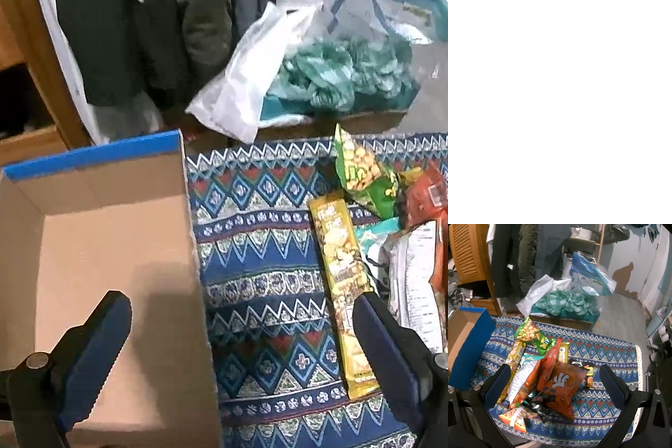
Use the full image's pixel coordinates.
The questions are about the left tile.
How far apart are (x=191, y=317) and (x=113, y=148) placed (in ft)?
0.637

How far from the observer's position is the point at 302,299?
324mm

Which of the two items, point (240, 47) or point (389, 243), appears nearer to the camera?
point (389, 243)

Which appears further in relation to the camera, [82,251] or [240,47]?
[240,47]

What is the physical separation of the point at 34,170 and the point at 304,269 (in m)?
0.325

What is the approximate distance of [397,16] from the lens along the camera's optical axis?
38.6 centimetres

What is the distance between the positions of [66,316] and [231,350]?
0.196 meters

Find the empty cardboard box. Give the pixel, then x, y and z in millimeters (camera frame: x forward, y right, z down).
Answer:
(95, 273), at (362, -154, 61)

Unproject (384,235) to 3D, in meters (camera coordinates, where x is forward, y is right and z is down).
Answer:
(0.359, 0.196, 0.016)

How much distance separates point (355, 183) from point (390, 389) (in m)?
0.273

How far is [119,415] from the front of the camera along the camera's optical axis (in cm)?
28.2

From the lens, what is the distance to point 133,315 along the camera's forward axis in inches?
13.23

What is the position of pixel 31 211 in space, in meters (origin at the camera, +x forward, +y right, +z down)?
(0.366, -0.252, -0.012)

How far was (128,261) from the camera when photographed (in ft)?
1.204

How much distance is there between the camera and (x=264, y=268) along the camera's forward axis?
0.336 metres

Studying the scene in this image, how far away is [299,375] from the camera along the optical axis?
11.22 inches

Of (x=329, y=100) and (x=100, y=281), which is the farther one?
(x=329, y=100)

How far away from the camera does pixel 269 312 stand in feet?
1.028
